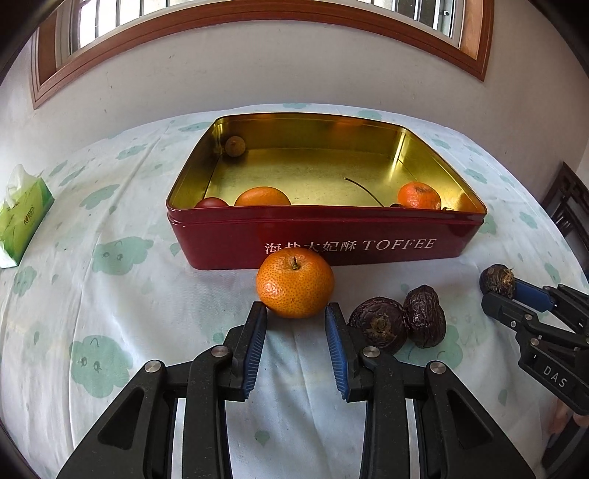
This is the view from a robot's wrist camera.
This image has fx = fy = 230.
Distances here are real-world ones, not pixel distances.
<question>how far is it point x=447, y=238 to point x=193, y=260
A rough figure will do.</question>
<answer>18 centimeters.</answer>
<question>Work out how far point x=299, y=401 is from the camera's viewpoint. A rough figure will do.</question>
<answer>10 centimeters.</answer>
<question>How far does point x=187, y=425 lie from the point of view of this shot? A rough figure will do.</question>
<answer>4 centimeters.</answer>
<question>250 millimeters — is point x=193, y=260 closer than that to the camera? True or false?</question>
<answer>True.</answer>
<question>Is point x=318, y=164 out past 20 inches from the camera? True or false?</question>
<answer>False.</answer>
